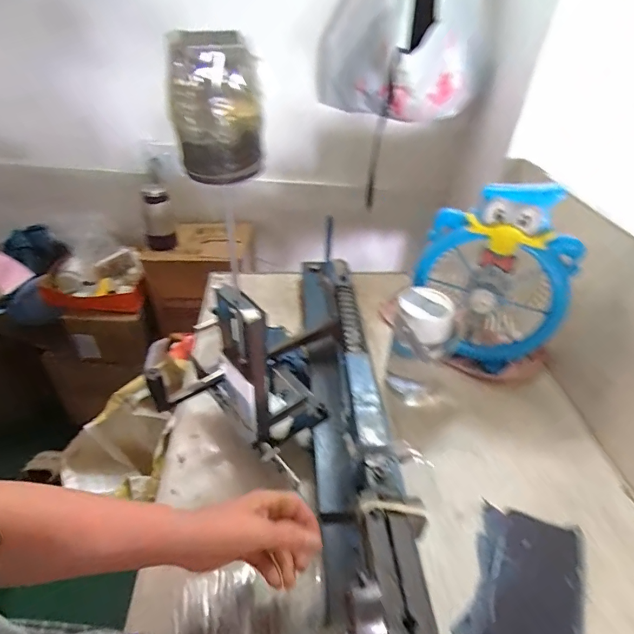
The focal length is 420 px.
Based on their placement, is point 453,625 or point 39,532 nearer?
point 39,532

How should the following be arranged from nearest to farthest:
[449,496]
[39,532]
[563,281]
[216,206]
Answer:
[39,532] < [449,496] < [563,281] < [216,206]

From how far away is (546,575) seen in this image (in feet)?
1.482

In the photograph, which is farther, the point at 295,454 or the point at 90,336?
the point at 90,336

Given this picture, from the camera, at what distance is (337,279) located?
2.037 ft

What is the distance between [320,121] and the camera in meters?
1.012

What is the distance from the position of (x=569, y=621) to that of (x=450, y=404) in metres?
0.301

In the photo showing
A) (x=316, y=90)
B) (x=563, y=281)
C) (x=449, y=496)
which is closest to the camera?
(x=449, y=496)

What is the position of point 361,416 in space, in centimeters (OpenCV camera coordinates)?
(4.5, 10.2, 43.2)

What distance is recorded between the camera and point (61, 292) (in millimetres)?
1149

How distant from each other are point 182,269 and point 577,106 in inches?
39.14

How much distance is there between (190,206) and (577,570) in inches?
45.29

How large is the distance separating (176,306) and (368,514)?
101.1cm

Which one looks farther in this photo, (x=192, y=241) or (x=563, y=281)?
(x=192, y=241)

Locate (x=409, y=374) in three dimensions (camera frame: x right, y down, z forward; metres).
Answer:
(0.153, 0.095, 0.698)

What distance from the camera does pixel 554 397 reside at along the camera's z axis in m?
0.671

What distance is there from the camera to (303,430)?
1.821 feet

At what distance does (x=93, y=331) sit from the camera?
1230mm

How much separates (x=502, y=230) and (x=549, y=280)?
0.110 metres

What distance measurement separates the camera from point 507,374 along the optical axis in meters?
0.702

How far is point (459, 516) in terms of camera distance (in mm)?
528

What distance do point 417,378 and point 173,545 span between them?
0.449m

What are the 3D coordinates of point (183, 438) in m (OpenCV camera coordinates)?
(-0.188, 0.172, 0.597)
